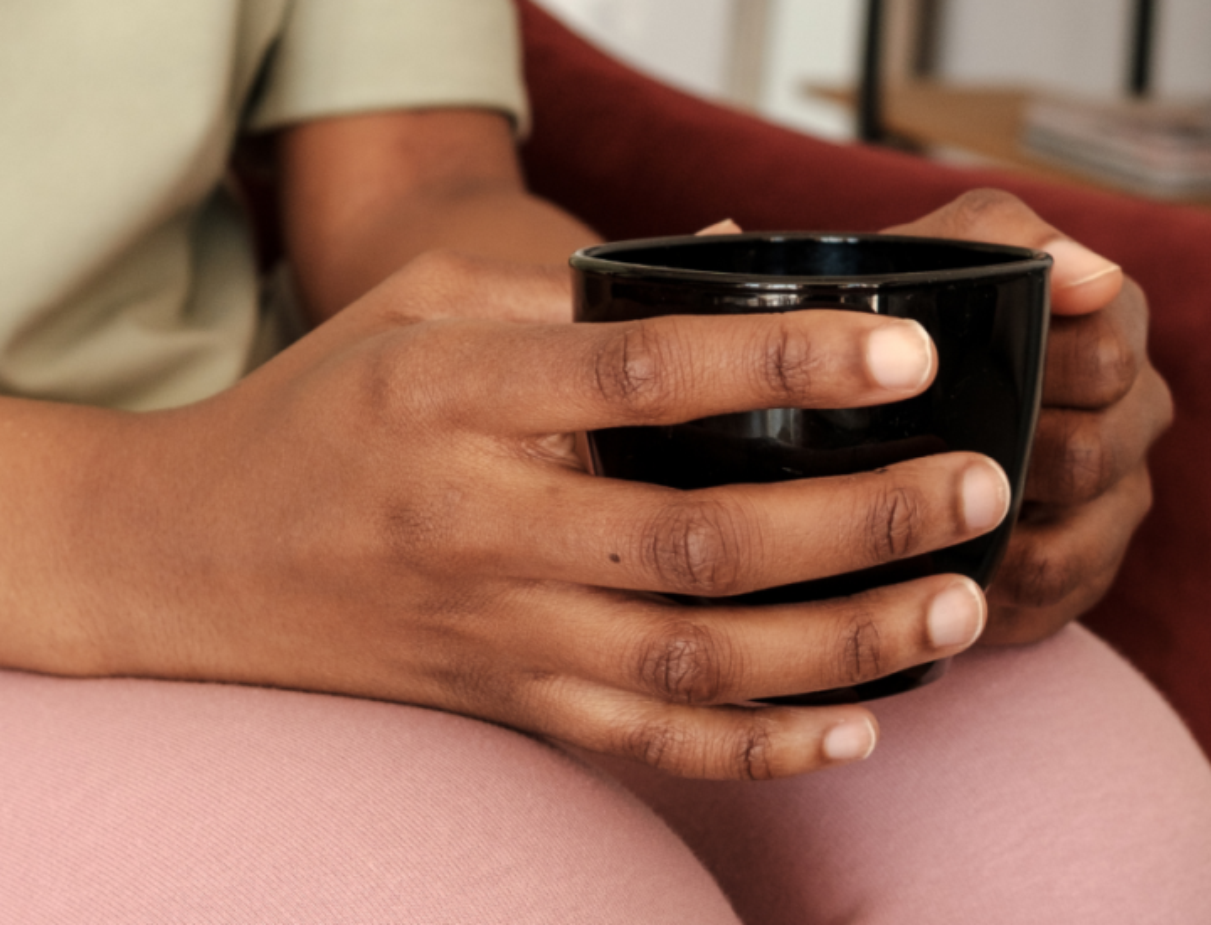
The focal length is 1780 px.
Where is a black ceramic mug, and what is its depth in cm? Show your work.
Location: (841, 441)
Endpoints: (576, 313), (1036, 421)
Size in the image = sqrt((1036 - 576)^2 + (421 - 313)^2) = 473 px
True size ≈ 9.2 cm
Depth = focal length * true size / size in the image = 1780 * 9.2 / 473 = 34.6 cm
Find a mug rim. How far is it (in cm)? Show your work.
Location: (794, 283)
Endpoints: (569, 259), (1050, 263)
Size in the image = sqrt((1050 - 569)^2 + (263 - 259)^2) = 481 px
True size ≈ 9.4 cm
Depth = focal length * true size / size in the image = 1780 * 9.4 / 481 = 34.8 cm
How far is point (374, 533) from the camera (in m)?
0.38
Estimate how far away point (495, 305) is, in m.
0.42
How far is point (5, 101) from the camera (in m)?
0.50
